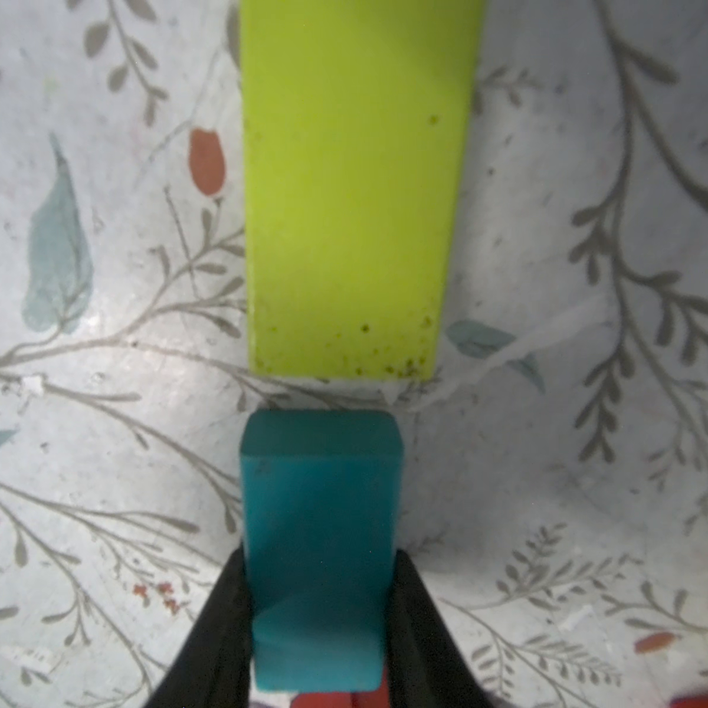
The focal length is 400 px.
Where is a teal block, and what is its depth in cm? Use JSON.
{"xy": [320, 461], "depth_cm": 7.2}
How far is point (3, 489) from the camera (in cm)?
8.7
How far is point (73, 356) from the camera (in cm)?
7.7
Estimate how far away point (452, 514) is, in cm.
9.2
